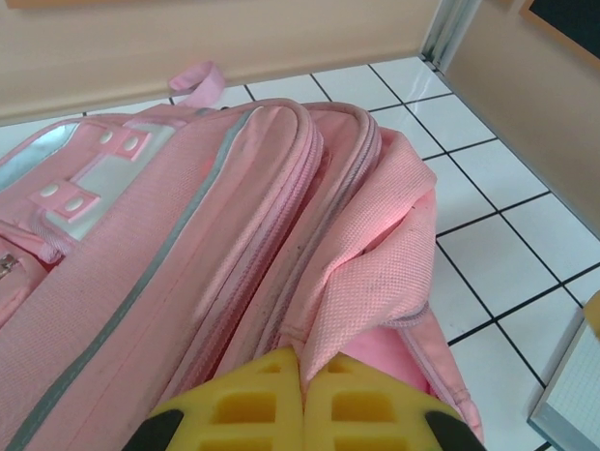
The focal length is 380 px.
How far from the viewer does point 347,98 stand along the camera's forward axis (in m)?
0.528

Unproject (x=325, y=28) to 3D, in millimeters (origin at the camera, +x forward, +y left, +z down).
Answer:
(545, -36, -280)

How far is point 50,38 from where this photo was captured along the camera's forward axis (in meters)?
0.403

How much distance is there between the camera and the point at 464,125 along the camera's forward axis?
0.531 metres

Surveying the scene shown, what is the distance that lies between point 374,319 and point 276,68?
1.731ft

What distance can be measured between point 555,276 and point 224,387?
0.440 metres

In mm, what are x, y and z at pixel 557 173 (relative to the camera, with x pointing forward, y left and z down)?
(536, -363, -73)

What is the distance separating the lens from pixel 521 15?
0.537m

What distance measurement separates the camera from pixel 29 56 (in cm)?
40.7

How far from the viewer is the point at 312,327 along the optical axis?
3.24 inches

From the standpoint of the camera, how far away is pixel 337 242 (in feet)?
0.316

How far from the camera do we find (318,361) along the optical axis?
7.6cm

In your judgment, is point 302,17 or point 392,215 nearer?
point 392,215

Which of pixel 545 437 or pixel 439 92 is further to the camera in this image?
pixel 439 92

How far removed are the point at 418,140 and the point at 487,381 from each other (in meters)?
0.299

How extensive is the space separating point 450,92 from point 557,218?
239mm

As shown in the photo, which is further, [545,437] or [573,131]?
[573,131]
